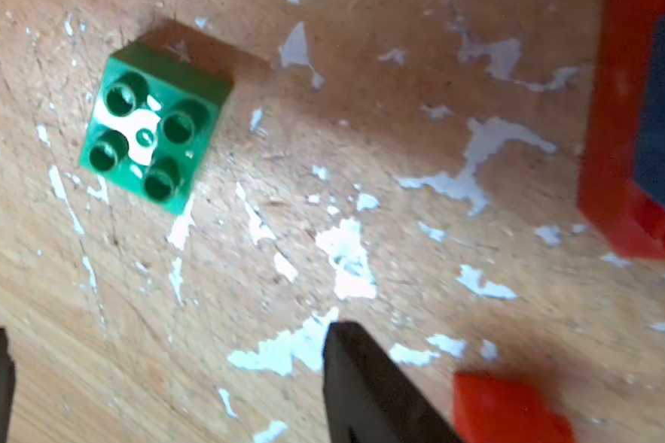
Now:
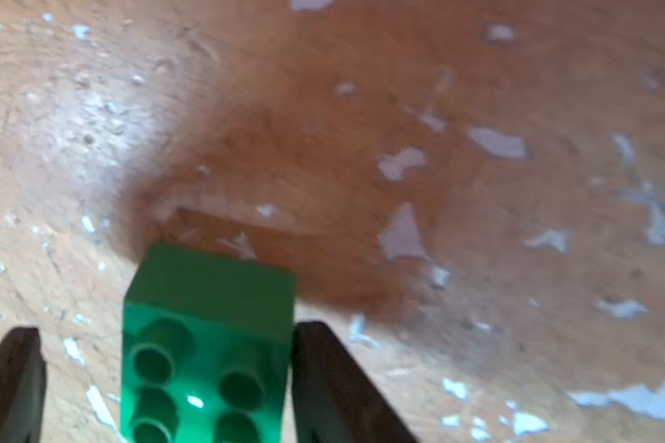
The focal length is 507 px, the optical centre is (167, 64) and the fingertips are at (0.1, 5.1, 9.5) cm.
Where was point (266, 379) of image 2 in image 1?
[197, 125]
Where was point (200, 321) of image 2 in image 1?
[157, 80]
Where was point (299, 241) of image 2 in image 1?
[222, 49]
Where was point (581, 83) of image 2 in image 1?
out of view
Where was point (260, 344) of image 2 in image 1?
[196, 104]
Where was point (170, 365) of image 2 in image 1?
[132, 104]
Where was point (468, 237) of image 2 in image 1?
[339, 51]
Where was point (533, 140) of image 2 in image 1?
out of view
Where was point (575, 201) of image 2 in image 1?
[413, 27]
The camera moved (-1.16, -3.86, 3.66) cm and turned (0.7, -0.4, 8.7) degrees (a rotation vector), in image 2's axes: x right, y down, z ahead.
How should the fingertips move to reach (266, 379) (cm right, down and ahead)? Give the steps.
Same point in image 1: (197, 125)
Lens distortion: small
Without the rotation = (197, 125) rotated by (-0.7, 0.4, -8.7) degrees = (210, 126)
Disparity in y = 126 − 379 = -253 px
Pixels from centre = 126 − 64 = 62 px
Depth = (focal length × move down − pixels from centre × move ahead) / disparity = (507 × (-3.86) − 62 × 3.66) / (-253) = (-1957.02 − 226.92) / (-253) = -2183.94 / (-253) = 8.6 cm
Right of the camera ≈ 1.7 cm
Down from the camera ≈ 5.0 cm
Offset = (right, down, depth) − fingertips = (1.7, 5.0, 8.6) − (0.1, 5.1, 9.5) = (1.6, -0.1, -0.9) cm
Would the fingertips close on that exact spot? yes
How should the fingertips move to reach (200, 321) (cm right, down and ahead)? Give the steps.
Same point in image 1: (157, 80)
Lens distortion: small
Without the rotation = (157, 80) rotated by (-0.7, 0.4, -8.7) degrees = (164, 87)
Disparity in y = 87 − 321 = -234 px
Pixels from centre = 87 − 64 = 23 px
Depth = (focal length × move down − pixels from centre × move ahead) / disparity = (507 × (-3.86) − 23 × 3.66) / (-234) = (-1957.02 − 84.18) / (-234) = -2041.2 / (-234) = 8.7 cm
Right of the camera ≈ 0.6 cm
Down from the camera ≈ 4.1 cm
Offset = (right, down, depth) − fingertips = (0.6, 4.1, 8.7) − (0.1, 5.1, 9.5) = (0.5, -1.0, -0.8) cm
Would the fingertips close on that exact spot? maybe
